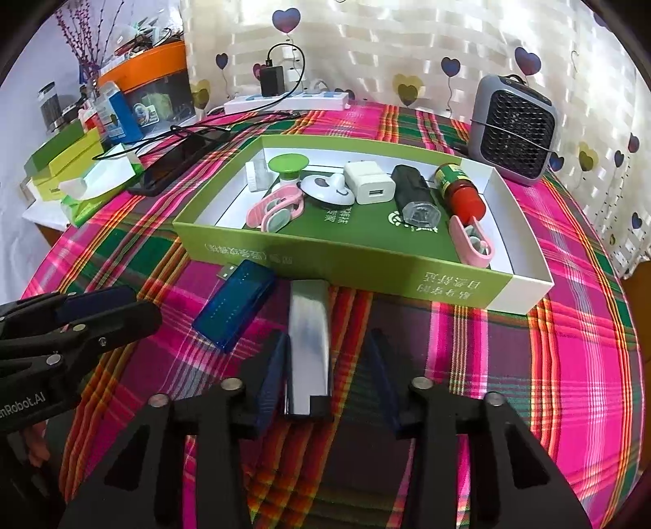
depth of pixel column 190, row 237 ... 14.1 centimetres
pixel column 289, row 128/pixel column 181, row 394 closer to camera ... pixel column 181, row 394
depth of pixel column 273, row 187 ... 20.8 centimetres
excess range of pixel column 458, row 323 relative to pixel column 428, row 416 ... 6.9 centimetres
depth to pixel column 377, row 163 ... 21.9 centimetres
